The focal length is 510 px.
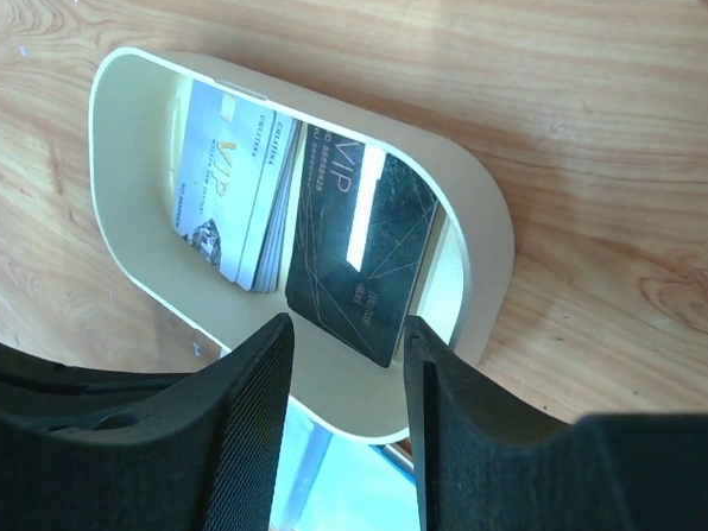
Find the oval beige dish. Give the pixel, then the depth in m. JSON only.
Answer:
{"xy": [488, 215], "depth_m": 0.149}

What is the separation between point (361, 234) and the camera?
19.3 cm

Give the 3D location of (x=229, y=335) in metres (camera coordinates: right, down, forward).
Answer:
(-0.051, 0.029, 0.211)

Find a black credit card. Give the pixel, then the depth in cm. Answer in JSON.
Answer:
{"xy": [364, 257], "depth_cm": 19.5}

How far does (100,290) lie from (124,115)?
0.169m

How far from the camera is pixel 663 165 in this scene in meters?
0.135

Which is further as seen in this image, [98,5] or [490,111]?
[98,5]

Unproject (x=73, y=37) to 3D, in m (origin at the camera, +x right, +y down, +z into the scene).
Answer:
(-0.164, -0.134, 0.300)

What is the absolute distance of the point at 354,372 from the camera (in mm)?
200

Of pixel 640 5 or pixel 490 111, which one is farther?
pixel 490 111

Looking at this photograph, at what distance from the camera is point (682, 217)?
5.33 inches

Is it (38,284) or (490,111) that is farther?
(38,284)

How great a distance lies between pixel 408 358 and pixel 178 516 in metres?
0.072

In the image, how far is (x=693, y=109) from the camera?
0.128 metres

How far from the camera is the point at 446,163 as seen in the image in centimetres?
14.5

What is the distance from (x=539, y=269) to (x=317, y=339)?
96 millimetres

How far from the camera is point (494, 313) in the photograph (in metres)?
0.164

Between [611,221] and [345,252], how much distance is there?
0.095 m

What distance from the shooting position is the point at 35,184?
0.382 meters
